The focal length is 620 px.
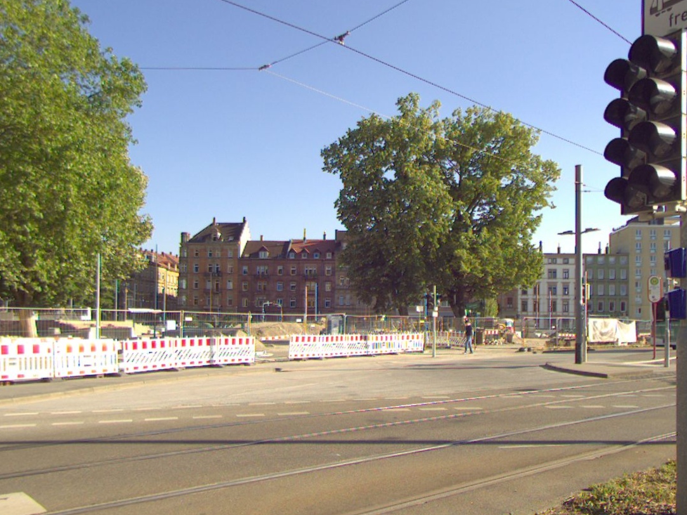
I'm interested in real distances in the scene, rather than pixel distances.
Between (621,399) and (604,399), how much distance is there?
1.15 feet

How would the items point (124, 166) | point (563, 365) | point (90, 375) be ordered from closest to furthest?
point (90, 375) → point (563, 365) → point (124, 166)

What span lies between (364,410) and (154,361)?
12.5 m

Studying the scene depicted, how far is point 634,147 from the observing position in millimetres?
4209

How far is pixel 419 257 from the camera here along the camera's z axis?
5130cm

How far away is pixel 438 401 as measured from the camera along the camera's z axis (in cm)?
1126

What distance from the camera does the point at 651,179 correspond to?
4.10 m

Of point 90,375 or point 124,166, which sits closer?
point 90,375

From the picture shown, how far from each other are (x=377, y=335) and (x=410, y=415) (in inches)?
904

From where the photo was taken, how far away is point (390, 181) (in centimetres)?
5190

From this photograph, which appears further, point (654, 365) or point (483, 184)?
point (483, 184)

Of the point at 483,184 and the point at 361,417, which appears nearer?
the point at 361,417

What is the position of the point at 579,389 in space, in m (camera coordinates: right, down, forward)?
(5.23, 2.80, 13.51)

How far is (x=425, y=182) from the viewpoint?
4937 centimetres

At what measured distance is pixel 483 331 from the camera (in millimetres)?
50332

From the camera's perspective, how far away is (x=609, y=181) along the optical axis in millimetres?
4464

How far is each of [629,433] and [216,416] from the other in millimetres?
5916

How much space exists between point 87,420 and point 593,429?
287 inches

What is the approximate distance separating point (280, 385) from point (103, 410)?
4.66m

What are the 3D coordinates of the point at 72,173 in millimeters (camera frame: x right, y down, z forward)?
(-11380, -3360, 26878)

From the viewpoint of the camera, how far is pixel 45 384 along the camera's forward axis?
1440cm

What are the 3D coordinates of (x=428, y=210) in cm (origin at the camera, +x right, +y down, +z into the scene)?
(701, -371, 5163)

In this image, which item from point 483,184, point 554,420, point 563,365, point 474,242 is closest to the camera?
point 554,420
